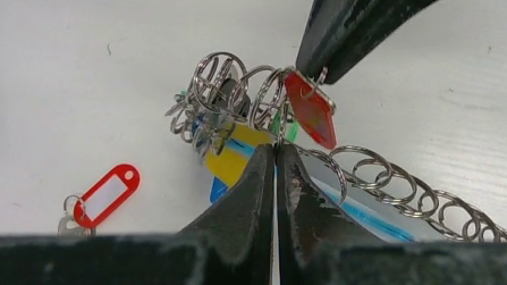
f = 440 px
Query: Which direction, right or left, would the red tag located at <312, 107> need to go to end up on the other side of the red-tagged key located at <115, 187> as seen by the camera?
Result: Left
Query: If a pan meant to centre the red-tagged key located at <115, 187> went the right way but far too far, which edge of the view would the red-tagged key located at <115, 187> drift toward, right or left?
Result: Right
Query: Suppose someone stood far beyond both objects, looking straight back toward the camera. Which would be farther from them, the red tag located at <312, 107> or the red-tagged key located at <115, 187>?
Result: The red tag
Query: If you ran a tape measure from the lens to each object, which of the red-tagged key located at <115, 187> or the red tag located at <312, 107> would give the smaller reading?
Result: The red tag
